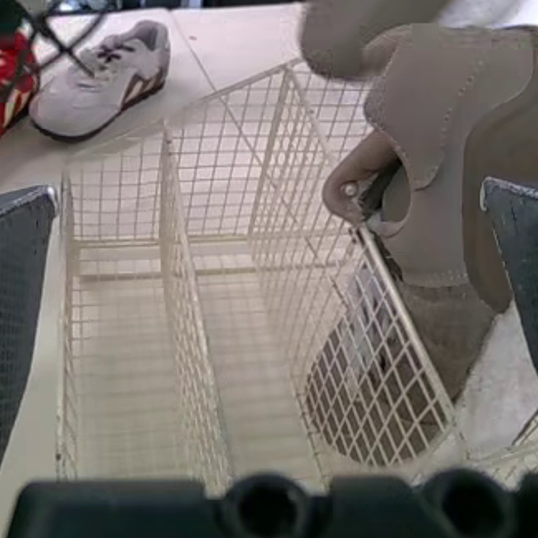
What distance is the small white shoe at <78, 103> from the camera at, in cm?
57.7
